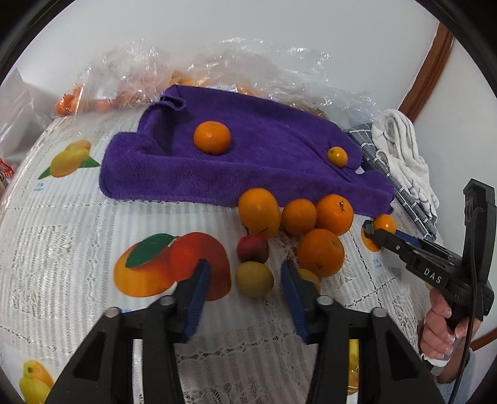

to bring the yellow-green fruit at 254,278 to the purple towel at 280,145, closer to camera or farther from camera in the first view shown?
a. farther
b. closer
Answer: a
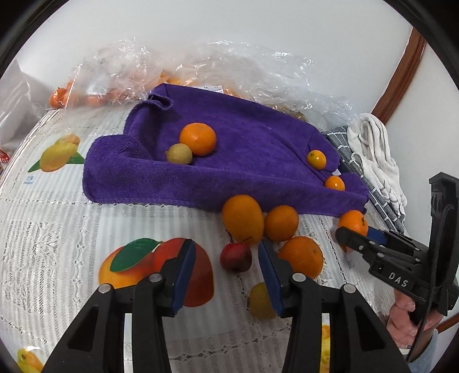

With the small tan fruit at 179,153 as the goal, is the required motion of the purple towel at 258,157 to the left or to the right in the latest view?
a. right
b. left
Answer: b
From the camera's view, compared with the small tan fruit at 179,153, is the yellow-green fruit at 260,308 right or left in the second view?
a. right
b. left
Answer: a
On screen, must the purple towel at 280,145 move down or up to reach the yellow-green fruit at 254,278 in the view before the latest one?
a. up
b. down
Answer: b
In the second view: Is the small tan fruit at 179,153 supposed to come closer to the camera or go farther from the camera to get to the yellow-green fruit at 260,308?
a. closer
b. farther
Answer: a
